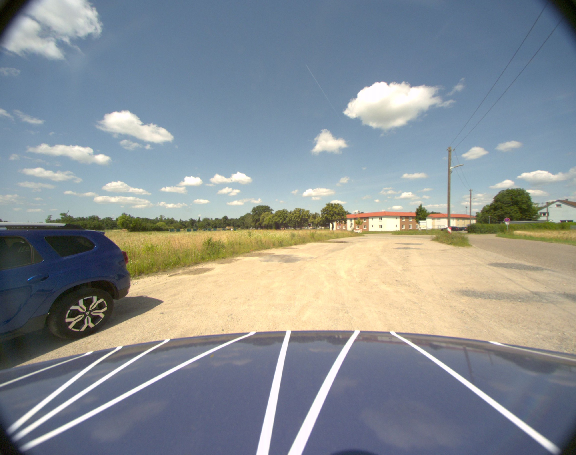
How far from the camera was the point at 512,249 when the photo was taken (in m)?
12.0

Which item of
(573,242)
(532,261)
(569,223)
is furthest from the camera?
(569,223)

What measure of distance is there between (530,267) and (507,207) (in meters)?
100

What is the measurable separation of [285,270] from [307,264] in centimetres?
158

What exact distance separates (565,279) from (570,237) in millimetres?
16943

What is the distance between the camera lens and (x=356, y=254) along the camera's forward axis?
12.4 meters

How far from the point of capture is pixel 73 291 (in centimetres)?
282

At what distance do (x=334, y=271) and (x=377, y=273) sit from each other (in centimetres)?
151

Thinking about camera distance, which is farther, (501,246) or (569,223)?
(569,223)

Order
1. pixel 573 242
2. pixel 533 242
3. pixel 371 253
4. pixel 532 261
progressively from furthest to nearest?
pixel 533 242, pixel 573 242, pixel 371 253, pixel 532 261

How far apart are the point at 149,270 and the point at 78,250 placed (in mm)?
4766

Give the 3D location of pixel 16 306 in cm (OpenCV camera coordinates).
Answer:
(-319, 89, 237)

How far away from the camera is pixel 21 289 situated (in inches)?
96.1

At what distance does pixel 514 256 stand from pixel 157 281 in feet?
51.5

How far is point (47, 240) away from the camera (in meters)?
2.84

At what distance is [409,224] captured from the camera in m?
74.7

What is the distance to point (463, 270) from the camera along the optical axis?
7.26m

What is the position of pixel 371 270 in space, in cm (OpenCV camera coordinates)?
(313, 155, 770)

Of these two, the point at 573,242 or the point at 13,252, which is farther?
the point at 573,242

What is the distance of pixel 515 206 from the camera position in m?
72.5

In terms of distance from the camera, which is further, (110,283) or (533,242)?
(533,242)

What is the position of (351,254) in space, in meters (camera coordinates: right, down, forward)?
(3.78, 1.51, 12.35)

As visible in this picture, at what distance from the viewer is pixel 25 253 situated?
260cm
